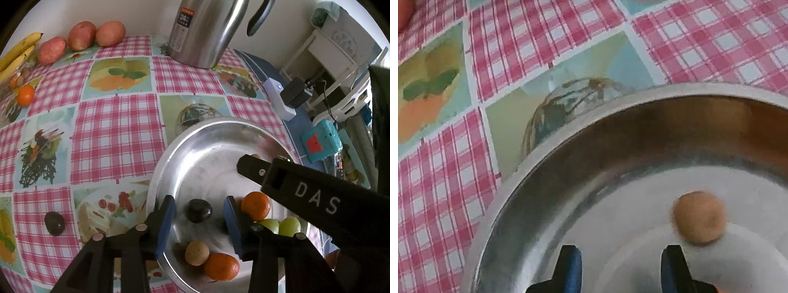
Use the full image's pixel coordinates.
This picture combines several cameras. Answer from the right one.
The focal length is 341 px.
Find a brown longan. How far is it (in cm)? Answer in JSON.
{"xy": [698, 217], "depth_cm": 16.5}
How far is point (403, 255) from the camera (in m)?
0.217
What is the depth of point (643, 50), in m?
0.211
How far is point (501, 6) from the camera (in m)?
0.273
